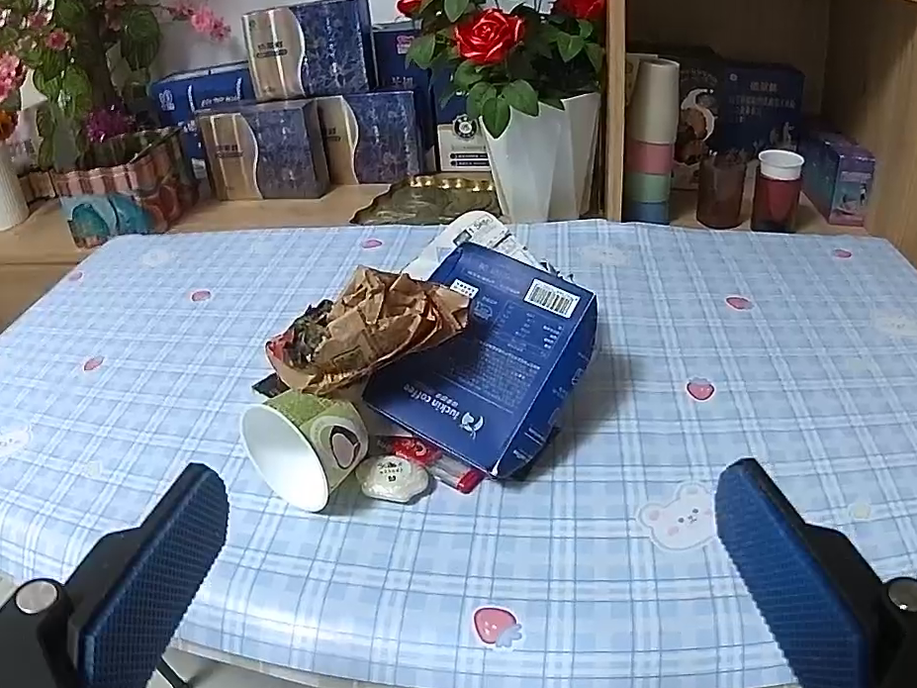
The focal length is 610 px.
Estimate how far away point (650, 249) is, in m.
0.710
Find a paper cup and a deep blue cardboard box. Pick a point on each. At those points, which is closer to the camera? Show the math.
Paper cup: pixel (321, 444), depth ≈ 37.4 cm
Deep blue cardboard box: pixel (486, 396), depth ≈ 41.7 cm
Depths: 37.4 < 41.7
Closer to the camera: paper cup
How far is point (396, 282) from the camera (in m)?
0.389
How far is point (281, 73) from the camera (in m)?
0.932
